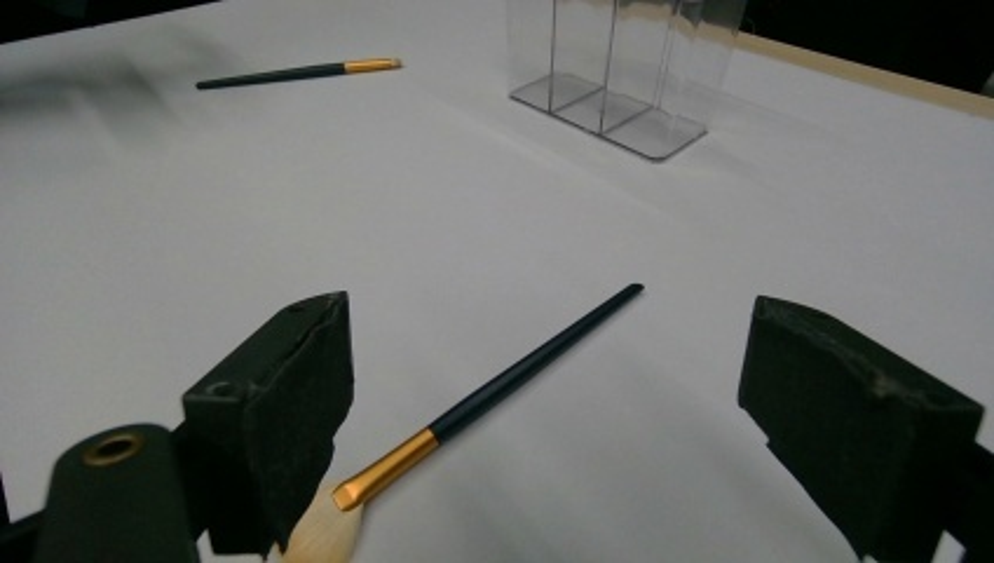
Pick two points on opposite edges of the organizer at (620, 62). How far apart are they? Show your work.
True size ≈ 12.9 cm
Edges: (512, 80), (720, 80)
Size in pixels = 720 - 512 = 208 px
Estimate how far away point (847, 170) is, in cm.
27.8
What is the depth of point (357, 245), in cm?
24.6
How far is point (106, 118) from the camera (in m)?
0.347
